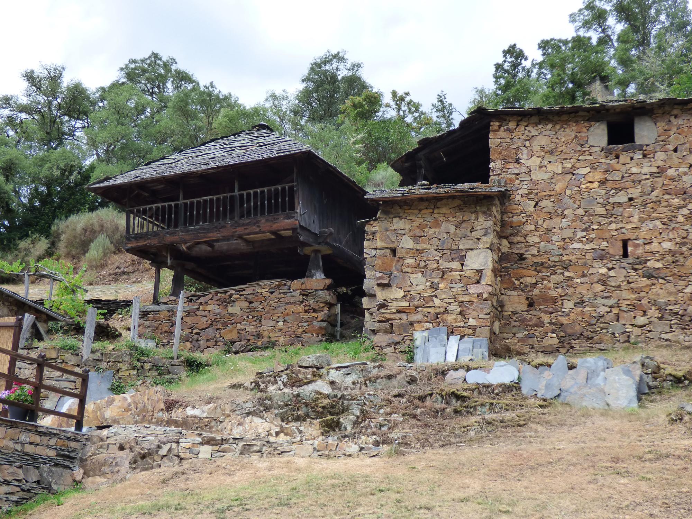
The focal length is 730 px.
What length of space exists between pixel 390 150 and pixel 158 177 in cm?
1398

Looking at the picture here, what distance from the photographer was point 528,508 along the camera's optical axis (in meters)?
7.86

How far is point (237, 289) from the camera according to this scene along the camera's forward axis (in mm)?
18734

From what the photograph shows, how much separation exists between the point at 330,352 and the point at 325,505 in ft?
24.8

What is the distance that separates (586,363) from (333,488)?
5.12m

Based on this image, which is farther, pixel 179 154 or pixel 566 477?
pixel 179 154

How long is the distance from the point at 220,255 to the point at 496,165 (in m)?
8.16

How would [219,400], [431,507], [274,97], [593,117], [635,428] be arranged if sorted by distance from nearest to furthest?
[431,507], [635,428], [219,400], [593,117], [274,97]

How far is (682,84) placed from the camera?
22375 millimetres

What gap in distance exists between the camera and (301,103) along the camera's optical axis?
39.8m

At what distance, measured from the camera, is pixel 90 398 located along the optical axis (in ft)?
44.9

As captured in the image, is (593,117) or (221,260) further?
(221,260)

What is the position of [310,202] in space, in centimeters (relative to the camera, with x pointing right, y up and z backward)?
(-91, 147, -1878)

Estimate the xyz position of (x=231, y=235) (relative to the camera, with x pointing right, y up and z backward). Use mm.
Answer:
(-2892, 598, -18375)

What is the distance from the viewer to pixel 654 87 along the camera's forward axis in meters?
24.8

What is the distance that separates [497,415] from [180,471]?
4710 mm

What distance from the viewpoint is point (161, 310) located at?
19.2m

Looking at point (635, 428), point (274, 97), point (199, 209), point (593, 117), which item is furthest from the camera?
point (274, 97)

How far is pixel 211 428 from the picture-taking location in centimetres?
1166

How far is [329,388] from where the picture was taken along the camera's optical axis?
12648mm

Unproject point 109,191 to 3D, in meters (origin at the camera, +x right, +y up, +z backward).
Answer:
(-6.62, 1.91, -20.42)

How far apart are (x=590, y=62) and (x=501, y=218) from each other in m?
12.6
